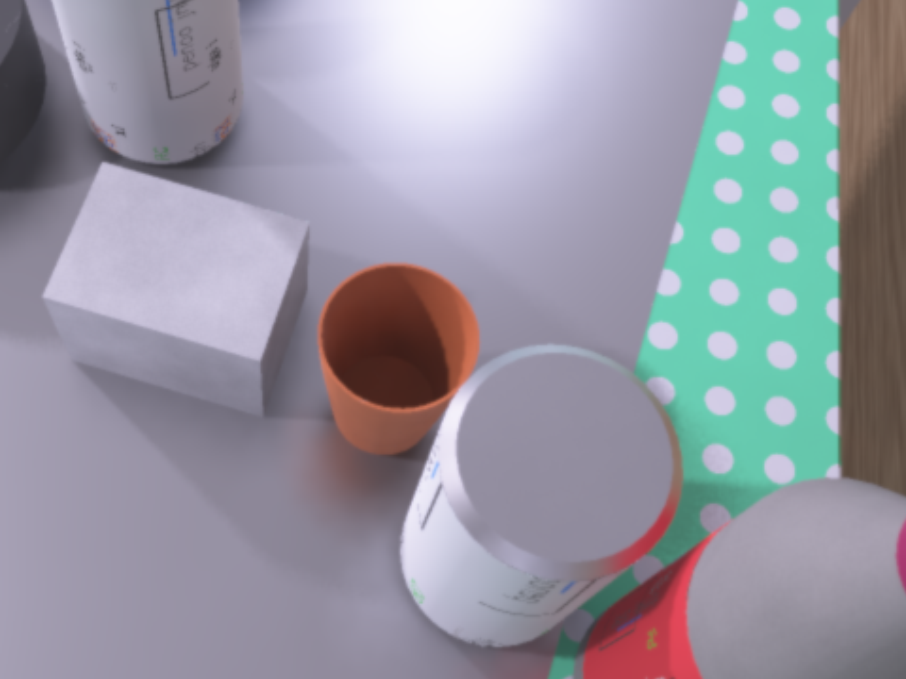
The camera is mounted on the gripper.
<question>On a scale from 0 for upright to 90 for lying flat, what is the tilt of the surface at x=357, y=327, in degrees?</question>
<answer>7 degrees.</answer>
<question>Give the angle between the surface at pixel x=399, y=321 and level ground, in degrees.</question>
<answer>83 degrees.</answer>
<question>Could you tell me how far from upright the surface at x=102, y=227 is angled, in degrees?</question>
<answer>90 degrees.</answer>
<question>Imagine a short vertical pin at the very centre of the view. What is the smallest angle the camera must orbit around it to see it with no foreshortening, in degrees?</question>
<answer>66 degrees.</answer>
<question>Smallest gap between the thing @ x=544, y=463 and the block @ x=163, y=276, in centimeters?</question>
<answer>6.5 cm.</answer>
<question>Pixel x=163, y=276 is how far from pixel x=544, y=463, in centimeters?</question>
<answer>15.4 cm.</answer>
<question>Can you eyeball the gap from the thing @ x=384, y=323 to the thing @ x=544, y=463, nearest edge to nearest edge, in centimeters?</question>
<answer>0.9 cm.</answer>
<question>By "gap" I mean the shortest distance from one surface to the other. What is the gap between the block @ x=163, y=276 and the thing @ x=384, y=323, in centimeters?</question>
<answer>1.6 cm.</answer>
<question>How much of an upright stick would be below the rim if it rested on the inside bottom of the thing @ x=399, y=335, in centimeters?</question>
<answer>6.2 cm.</answer>
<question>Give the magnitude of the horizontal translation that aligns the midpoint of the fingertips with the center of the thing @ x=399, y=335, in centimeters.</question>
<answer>14.9 cm.</answer>
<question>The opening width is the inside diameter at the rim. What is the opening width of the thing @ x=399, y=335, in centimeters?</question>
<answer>5.0 cm.</answer>
